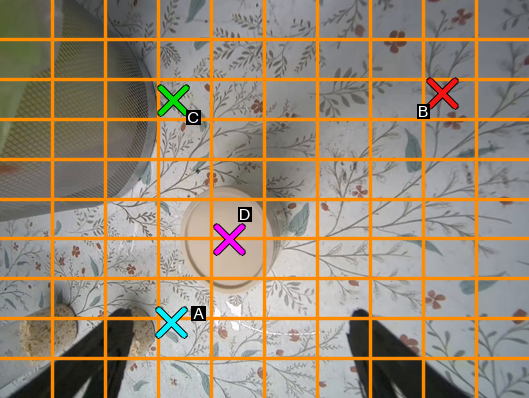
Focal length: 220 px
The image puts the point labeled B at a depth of 19.9 cm.
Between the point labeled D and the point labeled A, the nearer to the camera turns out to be the point labeled D.
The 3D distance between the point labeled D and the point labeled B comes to 20.8 cm.
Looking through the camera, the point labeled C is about 25.8 cm away.
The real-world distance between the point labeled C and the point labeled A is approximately 25.7 cm.
